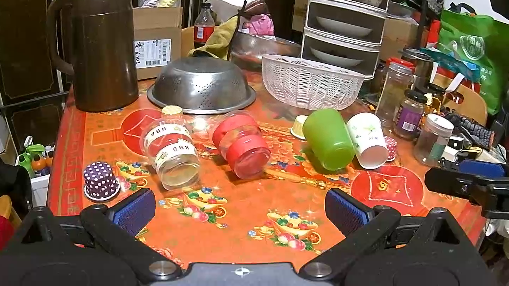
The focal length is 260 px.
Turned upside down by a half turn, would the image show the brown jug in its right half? yes
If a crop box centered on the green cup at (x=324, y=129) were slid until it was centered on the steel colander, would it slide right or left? left
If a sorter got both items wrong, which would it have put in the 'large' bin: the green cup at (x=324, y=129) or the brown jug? the green cup
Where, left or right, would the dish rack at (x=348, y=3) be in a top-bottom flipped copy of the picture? right
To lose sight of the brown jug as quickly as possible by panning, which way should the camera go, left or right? right
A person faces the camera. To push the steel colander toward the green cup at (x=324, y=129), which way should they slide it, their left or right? left
